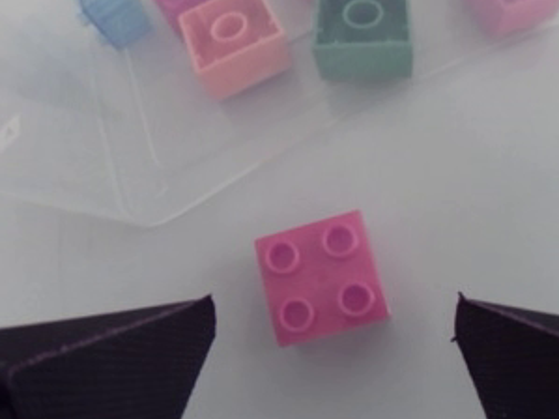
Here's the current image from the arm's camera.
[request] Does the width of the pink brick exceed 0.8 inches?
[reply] Yes.
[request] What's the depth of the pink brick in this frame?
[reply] 4.4 inches.
